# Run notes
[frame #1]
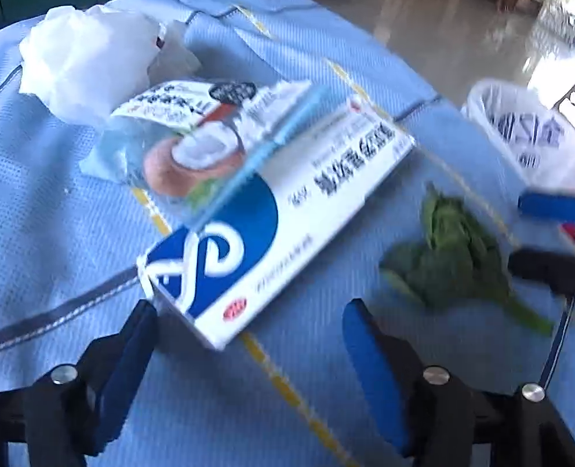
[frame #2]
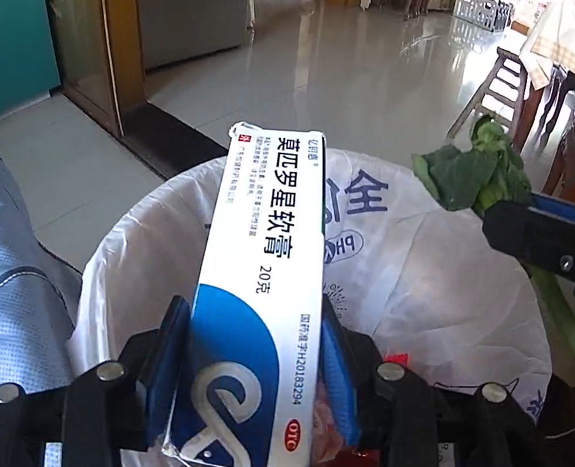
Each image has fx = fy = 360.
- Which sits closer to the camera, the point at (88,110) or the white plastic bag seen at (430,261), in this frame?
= white plastic bag seen at (430,261)
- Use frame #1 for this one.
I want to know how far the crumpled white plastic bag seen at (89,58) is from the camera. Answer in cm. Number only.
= 12.1
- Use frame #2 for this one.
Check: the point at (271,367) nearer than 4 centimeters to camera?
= no
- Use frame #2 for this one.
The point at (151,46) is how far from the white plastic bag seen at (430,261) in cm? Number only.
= 163.2
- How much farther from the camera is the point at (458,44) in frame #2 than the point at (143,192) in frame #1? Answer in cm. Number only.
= 280.1
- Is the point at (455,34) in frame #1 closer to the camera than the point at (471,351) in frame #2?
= no
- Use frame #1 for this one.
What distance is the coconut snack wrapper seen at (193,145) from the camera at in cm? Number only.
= 11.3
